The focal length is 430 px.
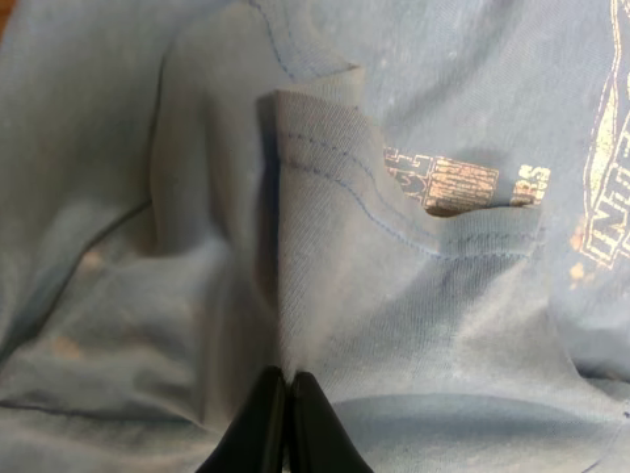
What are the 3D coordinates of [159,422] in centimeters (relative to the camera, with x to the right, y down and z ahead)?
(-5.4, 6.4, 14.4)

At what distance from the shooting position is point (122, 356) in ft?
0.44

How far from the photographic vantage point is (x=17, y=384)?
130mm

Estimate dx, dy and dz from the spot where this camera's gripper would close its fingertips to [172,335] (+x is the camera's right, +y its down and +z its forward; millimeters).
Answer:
(-40, -2, 41)

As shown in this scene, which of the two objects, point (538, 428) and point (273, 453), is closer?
point (273, 453)

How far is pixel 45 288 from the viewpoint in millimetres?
128

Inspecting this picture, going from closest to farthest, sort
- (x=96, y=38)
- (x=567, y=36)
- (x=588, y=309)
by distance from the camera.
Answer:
(x=96, y=38) → (x=567, y=36) → (x=588, y=309)

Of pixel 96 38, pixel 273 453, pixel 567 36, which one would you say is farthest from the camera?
pixel 567 36

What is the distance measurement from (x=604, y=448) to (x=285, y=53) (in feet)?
0.67

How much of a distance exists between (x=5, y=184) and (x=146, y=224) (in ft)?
0.13

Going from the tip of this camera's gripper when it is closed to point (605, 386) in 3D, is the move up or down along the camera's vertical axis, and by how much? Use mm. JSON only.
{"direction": "down", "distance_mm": 29}

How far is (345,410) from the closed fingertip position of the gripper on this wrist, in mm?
69

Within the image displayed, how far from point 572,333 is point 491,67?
4.35 inches

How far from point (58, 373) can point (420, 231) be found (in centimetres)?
12.9

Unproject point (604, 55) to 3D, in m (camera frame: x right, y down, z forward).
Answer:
(0.099, -0.062, 0.151)

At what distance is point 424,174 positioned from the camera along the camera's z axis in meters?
0.15

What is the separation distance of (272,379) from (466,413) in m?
0.11

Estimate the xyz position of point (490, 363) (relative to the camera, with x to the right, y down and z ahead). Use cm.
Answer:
(6.4, 4.7, 16.1)

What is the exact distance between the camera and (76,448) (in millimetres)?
138

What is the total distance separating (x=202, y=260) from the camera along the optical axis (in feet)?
0.43

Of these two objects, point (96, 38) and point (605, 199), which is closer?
point (96, 38)

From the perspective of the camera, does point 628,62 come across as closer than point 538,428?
Yes

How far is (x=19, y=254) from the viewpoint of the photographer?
0.400 ft

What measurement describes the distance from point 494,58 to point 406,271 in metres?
0.08

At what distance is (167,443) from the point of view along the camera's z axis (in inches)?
5.63

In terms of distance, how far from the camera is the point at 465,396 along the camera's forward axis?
0.540ft

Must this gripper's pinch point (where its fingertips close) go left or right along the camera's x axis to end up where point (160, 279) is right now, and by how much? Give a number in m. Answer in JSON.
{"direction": "left", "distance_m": 0.042}
